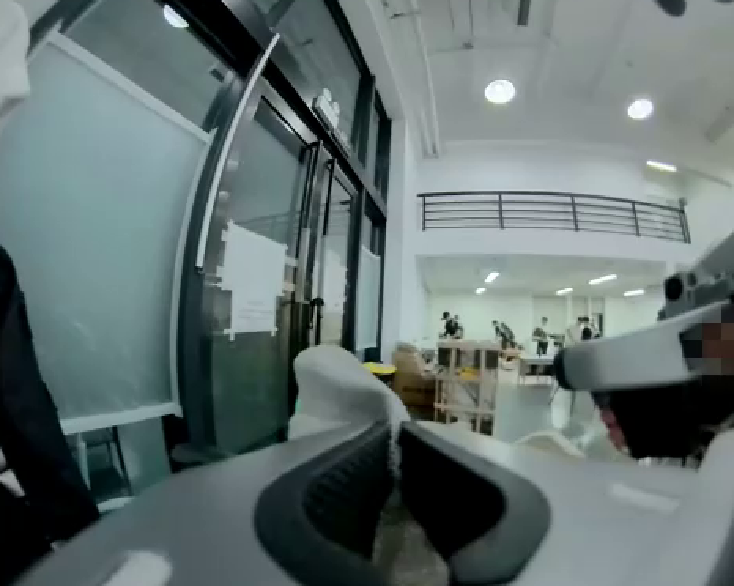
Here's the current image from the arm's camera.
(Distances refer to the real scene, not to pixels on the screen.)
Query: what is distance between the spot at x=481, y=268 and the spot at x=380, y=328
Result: My estimate is 2.95 m.
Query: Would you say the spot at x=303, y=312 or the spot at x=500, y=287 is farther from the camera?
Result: That would be the spot at x=500, y=287.
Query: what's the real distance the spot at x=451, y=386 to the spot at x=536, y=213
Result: Somewhere around 3.89 m.
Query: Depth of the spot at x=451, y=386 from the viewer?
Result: That's 2.01 m.
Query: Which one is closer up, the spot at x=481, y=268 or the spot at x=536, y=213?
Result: The spot at x=536, y=213, by the look of it.
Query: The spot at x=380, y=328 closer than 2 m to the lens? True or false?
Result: false
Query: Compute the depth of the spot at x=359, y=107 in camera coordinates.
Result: 2.82 m from the camera.
